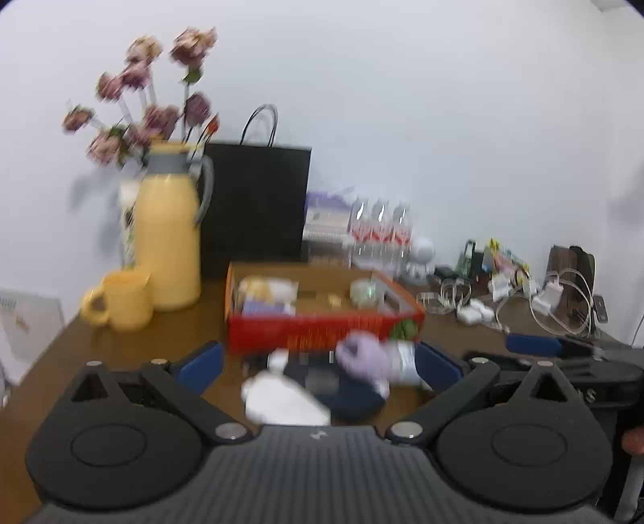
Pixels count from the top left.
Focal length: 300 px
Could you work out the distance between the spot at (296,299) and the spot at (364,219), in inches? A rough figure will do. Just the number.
12
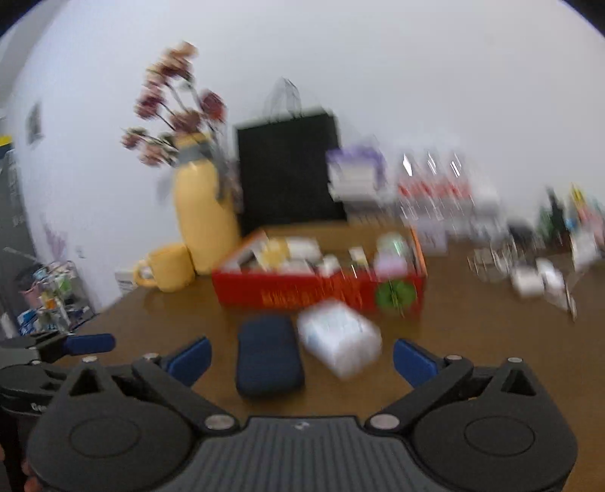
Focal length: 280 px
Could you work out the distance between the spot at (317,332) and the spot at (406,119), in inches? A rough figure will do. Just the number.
22
